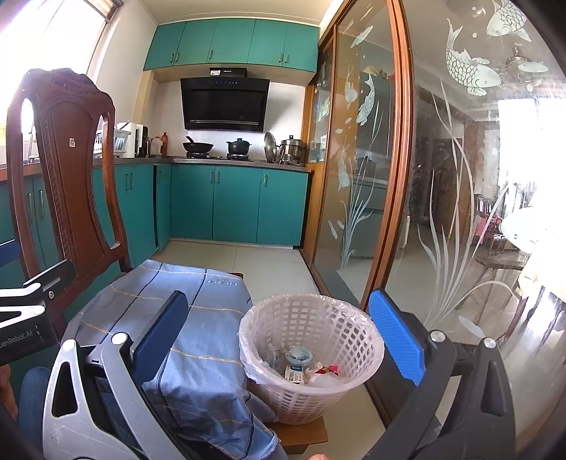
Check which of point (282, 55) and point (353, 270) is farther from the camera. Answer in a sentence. I think point (282, 55).
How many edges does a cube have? A cube has 12 edges.
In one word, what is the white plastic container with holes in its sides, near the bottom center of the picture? Basket
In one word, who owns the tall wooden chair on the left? Unknown
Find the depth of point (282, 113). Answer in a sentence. That's 222.0cm.
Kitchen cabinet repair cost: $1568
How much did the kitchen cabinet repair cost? It cost $1568.
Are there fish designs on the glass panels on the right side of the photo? Yes, the glass panels have fish designs on them.
